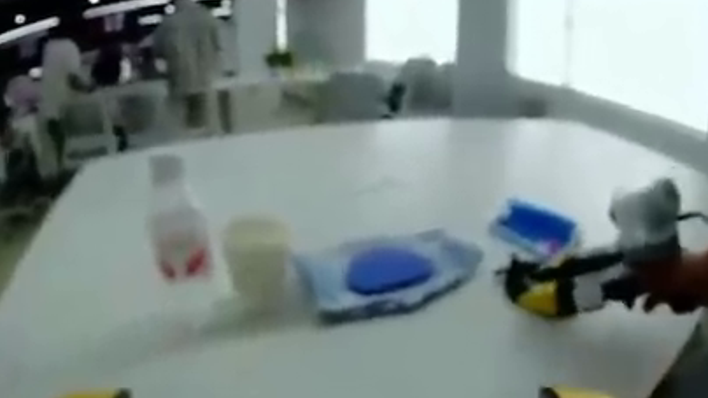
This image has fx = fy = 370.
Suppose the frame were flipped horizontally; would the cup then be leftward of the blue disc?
no

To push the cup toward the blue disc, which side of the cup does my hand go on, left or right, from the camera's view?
left

